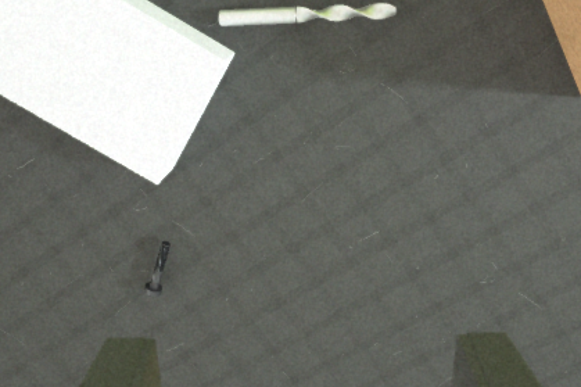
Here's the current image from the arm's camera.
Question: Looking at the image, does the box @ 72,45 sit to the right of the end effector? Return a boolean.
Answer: false

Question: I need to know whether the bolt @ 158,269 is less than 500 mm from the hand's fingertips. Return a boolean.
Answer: true

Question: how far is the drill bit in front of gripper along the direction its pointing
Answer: 243 mm

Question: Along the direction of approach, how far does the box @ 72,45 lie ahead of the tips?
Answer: 231 mm

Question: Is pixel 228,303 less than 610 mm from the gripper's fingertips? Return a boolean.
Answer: true

